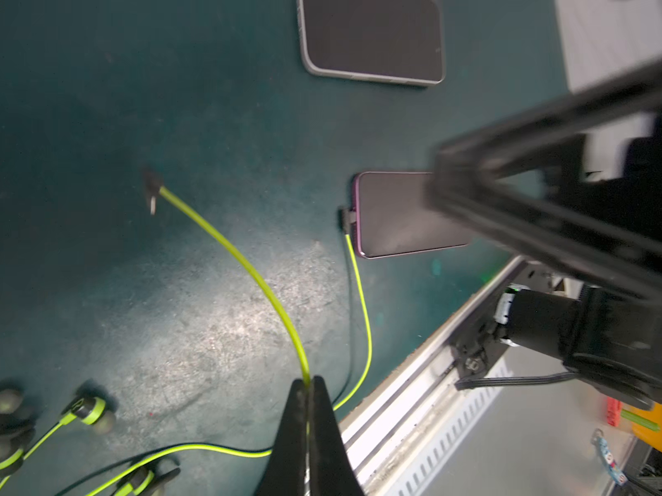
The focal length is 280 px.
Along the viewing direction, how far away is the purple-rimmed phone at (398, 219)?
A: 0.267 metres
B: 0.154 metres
A
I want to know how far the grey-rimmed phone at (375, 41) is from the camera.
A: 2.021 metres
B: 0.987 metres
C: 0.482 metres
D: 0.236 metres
D
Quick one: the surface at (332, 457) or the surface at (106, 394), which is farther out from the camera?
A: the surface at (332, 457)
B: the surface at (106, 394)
B
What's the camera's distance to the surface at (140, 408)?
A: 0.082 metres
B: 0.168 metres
B
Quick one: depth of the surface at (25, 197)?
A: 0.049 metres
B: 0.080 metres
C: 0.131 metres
C
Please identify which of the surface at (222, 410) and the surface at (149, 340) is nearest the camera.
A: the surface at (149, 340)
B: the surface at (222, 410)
A
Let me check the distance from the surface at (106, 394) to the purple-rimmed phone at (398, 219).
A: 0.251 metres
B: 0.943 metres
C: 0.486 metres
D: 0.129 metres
A
